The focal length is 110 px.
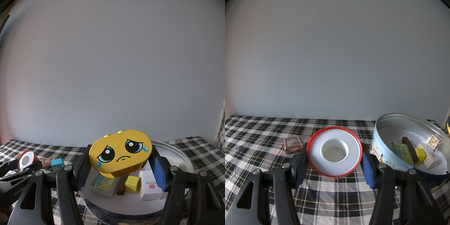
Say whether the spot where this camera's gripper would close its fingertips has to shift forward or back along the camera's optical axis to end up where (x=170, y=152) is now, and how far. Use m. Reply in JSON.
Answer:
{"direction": "forward", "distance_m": 0.119}

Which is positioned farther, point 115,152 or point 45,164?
point 45,164

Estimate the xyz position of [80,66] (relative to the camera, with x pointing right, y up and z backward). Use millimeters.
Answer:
(-120, 171, -361)

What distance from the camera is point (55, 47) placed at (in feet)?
1.14

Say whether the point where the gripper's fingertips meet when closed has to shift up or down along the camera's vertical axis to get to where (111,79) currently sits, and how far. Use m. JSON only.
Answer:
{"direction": "up", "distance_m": 0.162}

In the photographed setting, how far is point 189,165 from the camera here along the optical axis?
0.16m

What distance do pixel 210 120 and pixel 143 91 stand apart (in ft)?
1.29

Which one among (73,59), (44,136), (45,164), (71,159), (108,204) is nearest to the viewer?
(108,204)

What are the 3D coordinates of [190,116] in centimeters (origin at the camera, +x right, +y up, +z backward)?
(33.3, -1.2, -37.1)

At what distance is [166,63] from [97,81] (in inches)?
10.68

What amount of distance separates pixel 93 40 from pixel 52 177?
426 millimetres

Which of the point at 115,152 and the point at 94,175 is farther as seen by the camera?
the point at 94,175

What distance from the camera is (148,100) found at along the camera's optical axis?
1.219 feet

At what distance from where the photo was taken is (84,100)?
38.4 centimetres

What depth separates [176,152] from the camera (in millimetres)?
228

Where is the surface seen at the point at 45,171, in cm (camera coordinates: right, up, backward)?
(-21.0, -17.4, -24.0)

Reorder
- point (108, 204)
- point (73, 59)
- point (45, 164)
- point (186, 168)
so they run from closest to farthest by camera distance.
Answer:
1. point (108, 204)
2. point (186, 168)
3. point (45, 164)
4. point (73, 59)

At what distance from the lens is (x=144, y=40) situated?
0.33 m

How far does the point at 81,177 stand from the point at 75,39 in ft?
1.49

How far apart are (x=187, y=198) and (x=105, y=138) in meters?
0.22

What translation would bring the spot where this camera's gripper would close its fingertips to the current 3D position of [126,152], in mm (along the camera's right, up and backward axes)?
(1, 9, 39)

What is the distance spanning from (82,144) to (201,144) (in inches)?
20.25

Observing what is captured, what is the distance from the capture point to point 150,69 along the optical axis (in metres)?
0.35

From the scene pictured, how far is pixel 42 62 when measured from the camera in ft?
1.19

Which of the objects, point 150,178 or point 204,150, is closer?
point 150,178

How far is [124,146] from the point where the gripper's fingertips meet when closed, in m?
0.04

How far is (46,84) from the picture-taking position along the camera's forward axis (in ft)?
1.25
